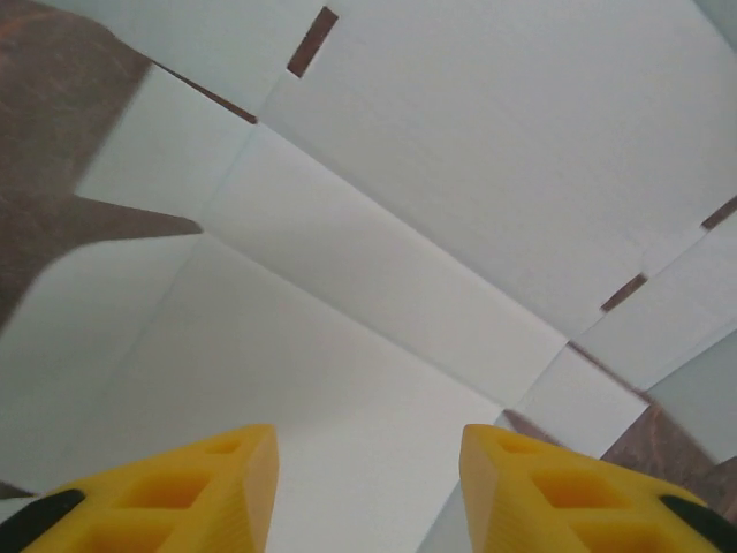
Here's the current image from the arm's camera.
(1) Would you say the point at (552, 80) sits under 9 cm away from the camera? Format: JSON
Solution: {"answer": false}
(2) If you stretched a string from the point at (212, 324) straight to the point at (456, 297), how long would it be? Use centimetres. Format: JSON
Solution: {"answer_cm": 8.8}
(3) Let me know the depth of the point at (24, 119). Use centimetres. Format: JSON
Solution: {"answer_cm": 20.4}
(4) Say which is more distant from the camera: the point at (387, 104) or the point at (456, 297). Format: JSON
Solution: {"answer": "point at (456, 297)"}
